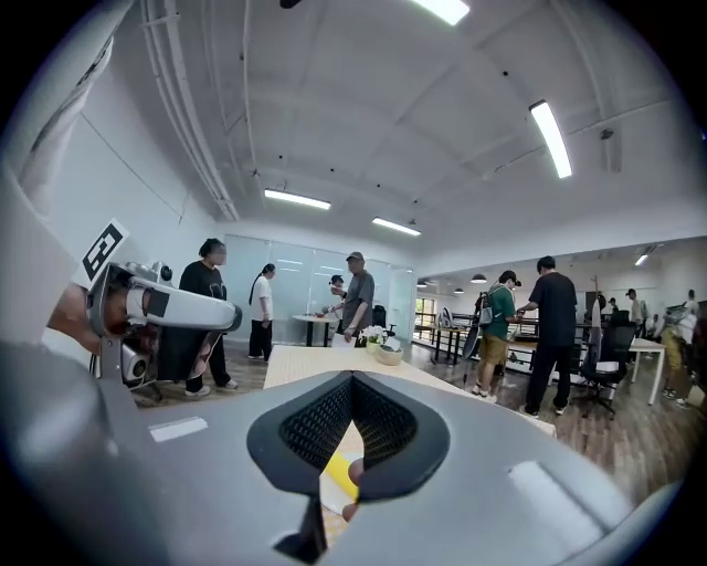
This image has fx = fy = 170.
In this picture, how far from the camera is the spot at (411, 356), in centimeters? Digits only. 343.8
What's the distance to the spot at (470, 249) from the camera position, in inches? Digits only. 134.6
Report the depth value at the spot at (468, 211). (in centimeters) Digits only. 340.3
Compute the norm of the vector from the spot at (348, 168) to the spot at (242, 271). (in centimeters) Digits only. 309.0
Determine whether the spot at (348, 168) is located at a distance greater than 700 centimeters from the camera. nope
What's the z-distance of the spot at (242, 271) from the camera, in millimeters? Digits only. 3256
